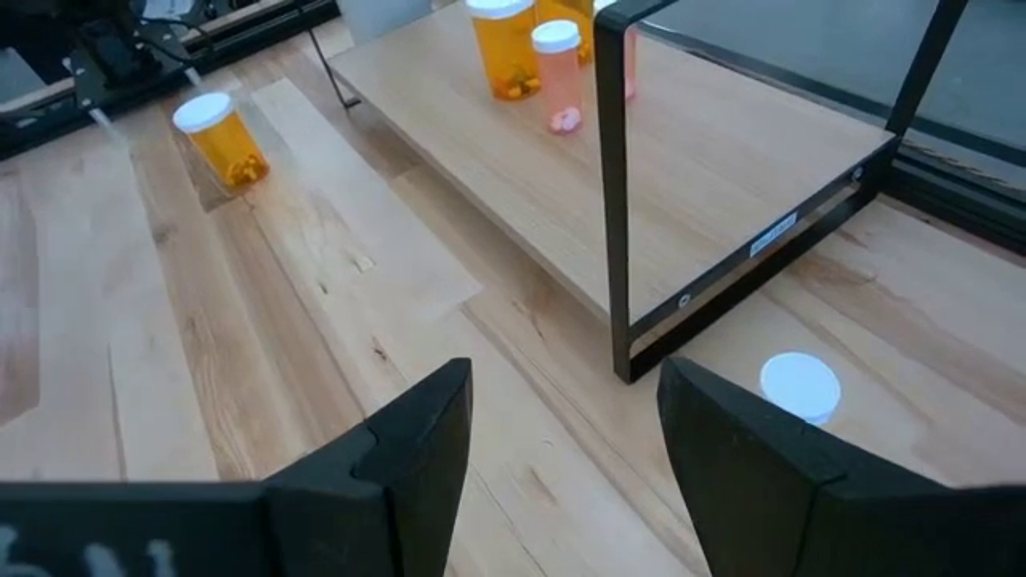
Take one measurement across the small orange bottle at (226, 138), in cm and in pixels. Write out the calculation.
Actual span ≈ 3.9 cm
Edges: (202, 152), (245, 128)
Span in the image = √((245 - 202)² + (152 - 128)²) = 49 px
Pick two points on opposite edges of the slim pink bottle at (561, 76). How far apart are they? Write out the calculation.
Actual span ≈ 2.5 cm
Edges: (540, 77), (580, 76)
Span in the image = √((580 - 540)² + (77 - 76)²) = 40 px
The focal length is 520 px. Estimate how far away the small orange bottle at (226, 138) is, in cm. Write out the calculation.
Distance = focal length × actual span / span in the image = 520 × 3.9 / 49 = 41.4 cm
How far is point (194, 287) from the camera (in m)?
0.371
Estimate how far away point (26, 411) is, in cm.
32.1
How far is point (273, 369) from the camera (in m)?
0.310
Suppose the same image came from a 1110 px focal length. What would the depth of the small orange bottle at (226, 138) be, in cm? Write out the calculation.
Distance = focal length × actual span / span in the image = 1110 × 3.9 / 49 = 88.3 cm
